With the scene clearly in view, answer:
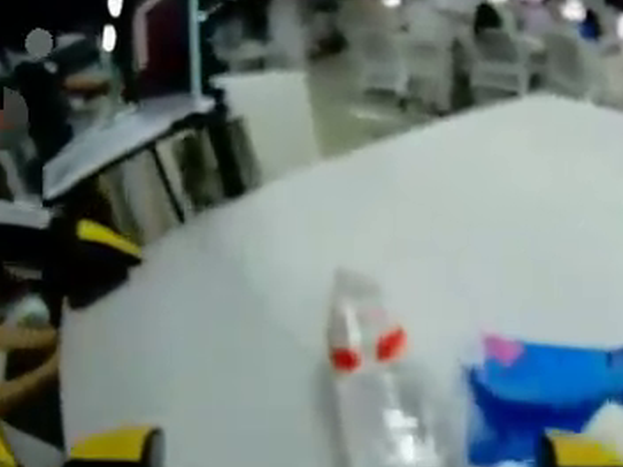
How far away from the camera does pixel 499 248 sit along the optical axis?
0.332 m

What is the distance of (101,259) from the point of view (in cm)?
21.1

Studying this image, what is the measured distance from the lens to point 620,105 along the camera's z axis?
1627mm

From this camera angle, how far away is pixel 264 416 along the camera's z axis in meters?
0.232

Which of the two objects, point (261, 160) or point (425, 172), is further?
point (261, 160)

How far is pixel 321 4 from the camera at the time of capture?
425.1 cm

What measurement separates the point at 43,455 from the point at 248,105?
1.886 meters

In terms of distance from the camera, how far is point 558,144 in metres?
0.535

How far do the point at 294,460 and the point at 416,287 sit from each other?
0.582 feet

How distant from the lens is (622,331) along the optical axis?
0.210 meters

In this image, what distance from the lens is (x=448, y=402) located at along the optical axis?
21.1cm

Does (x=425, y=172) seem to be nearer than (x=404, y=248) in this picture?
No

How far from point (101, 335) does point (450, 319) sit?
343 mm

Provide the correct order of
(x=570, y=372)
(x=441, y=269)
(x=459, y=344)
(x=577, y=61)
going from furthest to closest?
(x=577, y=61)
(x=441, y=269)
(x=459, y=344)
(x=570, y=372)

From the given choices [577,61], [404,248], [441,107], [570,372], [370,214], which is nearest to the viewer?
[570,372]

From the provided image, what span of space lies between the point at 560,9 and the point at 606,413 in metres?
3.515

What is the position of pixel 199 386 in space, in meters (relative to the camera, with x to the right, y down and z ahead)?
(-0.089, 0.116, 0.266)

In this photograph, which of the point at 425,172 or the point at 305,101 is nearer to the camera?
the point at 425,172

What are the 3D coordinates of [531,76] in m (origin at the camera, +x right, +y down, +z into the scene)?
(1.629, -1.242, 2.332)

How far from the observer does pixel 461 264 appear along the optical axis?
324 millimetres

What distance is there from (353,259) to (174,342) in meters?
0.188

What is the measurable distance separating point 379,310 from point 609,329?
7.42 inches

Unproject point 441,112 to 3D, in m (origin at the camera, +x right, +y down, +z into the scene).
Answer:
(1.116, -1.087, 3.052)
